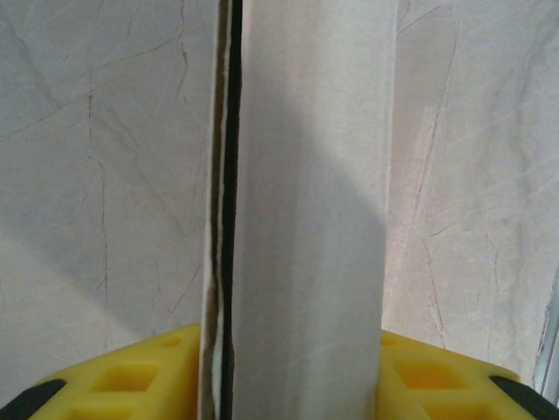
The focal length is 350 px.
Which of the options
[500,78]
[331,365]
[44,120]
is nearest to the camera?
[331,365]

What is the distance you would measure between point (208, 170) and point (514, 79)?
17.9cm

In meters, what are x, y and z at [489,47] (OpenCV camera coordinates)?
(0.118, -0.091, 0.197)

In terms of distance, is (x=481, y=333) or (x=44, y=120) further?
(x=481, y=333)

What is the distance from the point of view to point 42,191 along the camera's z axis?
0.589 feet

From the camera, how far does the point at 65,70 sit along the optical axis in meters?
0.178

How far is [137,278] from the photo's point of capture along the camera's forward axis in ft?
0.610

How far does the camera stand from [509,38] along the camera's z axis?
0.650 ft

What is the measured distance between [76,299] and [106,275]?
0.067 ft

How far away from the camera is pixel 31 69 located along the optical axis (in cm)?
17.7

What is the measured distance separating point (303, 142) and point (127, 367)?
0.057 metres

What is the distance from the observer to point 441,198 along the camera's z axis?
0.199 m

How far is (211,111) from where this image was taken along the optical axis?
7.09 inches

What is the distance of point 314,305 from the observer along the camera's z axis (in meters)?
0.056

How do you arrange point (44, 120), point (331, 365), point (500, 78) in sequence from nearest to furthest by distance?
1. point (331, 365)
2. point (44, 120)
3. point (500, 78)

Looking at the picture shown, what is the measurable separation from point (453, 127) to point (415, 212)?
0.052 metres

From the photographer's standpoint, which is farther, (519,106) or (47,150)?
(519,106)

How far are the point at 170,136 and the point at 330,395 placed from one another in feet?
0.522

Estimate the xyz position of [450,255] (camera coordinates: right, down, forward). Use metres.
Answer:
(0.098, 0.026, 0.201)

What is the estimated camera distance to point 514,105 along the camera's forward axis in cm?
20.0

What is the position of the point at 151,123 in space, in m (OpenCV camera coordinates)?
(-0.068, -0.046, 0.183)

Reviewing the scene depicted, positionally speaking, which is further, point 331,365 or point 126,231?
point 126,231

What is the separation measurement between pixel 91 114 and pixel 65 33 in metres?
0.043
